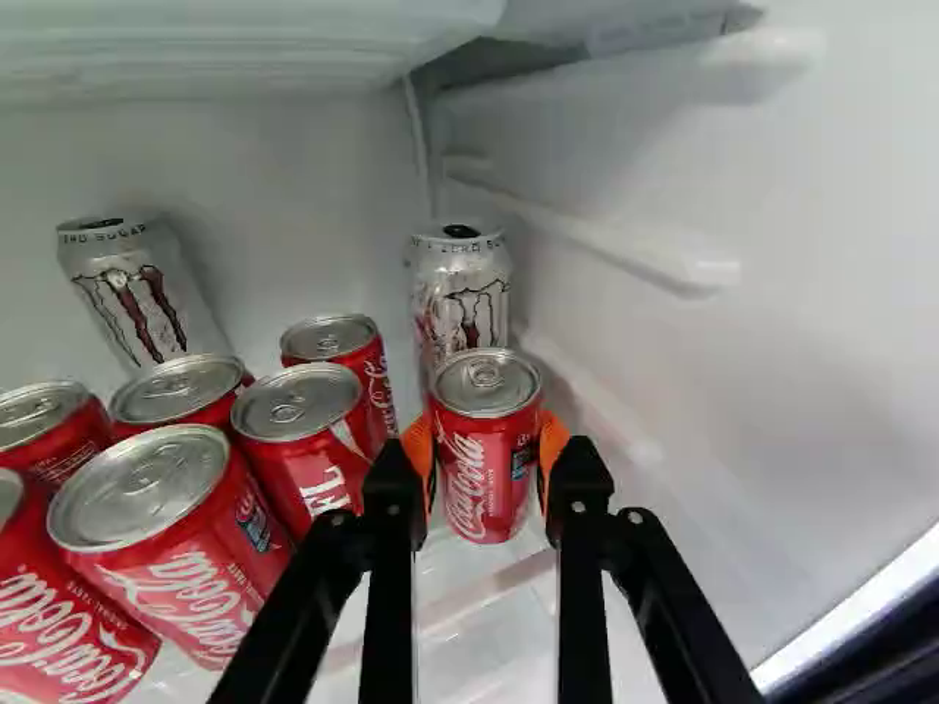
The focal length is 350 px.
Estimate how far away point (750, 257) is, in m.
0.107
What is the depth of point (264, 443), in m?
0.132
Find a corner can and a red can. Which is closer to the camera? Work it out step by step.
Corner can: pixel (462, 301), depth ≈ 19.4 cm
Red can: pixel (473, 481), depth ≈ 15.6 cm
Depths: 15.6 < 19.4
Answer: red can
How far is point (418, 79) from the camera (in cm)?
28.9
